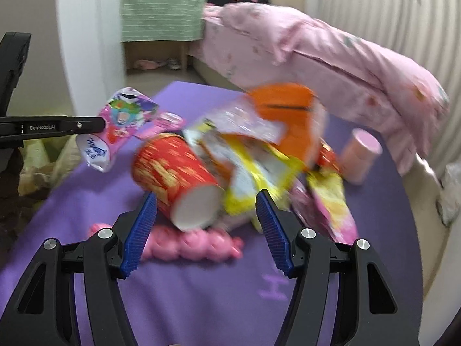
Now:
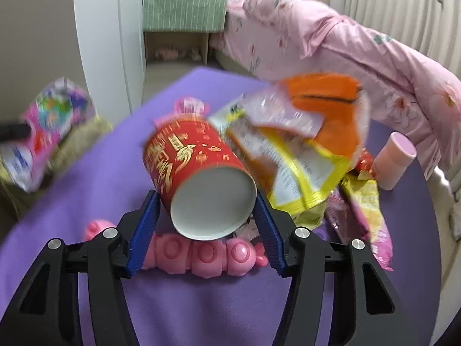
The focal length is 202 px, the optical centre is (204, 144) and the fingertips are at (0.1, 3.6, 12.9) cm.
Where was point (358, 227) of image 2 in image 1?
[320, 216]
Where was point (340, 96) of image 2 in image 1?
[296, 105]
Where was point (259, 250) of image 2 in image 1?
[234, 240]
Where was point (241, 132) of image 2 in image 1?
[210, 141]
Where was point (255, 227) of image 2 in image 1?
[230, 221]
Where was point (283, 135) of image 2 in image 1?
[246, 141]
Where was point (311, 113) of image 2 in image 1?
[271, 121]
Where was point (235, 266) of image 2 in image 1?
[214, 253]
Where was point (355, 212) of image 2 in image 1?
[317, 204]
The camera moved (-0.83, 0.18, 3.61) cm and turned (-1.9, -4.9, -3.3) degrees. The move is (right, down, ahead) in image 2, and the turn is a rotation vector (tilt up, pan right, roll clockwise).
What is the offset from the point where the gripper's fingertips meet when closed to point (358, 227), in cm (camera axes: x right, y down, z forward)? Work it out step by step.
Match in image 1: (320, 216)
Lens distortion: too large to triangulate
Depth by eye ≈ 12.3 cm
Right of the camera ≈ 13.0 cm
Down from the camera ≈ 7.0 cm
From the fingertips = (right, down, depth) - fingertips = (13.0, 7.0, 12.3) - (0.1, 3.6, 12.9) = (12.9, 3.4, -0.6) cm
Would closing now pinch that exact spot? no
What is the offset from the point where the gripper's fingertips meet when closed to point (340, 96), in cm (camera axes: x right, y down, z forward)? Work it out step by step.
Match in image 1: (296, 105)
Lens distortion: too large to triangulate
Depth by eye ≈ 16.1 cm
Right of the camera ≈ 13.3 cm
Down from the camera ≈ -4.7 cm
From the fingertips = (right, down, depth) - fingertips = (13.3, -4.7, 16.1) - (0.1, 3.6, 12.9) = (13.2, -8.3, 3.2) cm
Would closing now pinch that exact spot? no
